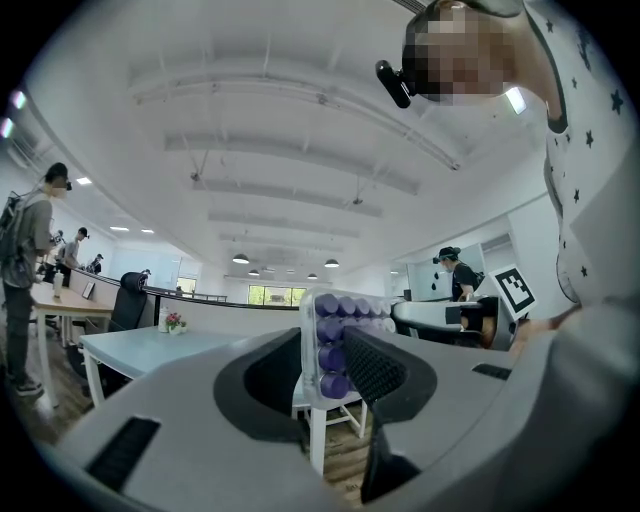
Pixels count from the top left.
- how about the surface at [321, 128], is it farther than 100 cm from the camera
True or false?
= True
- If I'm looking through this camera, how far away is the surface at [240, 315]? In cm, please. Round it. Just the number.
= 110
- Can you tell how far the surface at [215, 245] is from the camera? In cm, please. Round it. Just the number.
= 510
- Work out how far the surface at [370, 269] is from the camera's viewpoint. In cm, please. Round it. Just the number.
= 526
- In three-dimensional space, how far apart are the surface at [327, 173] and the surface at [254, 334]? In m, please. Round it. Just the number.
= 3.30
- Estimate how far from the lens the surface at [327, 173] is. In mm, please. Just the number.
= 3155
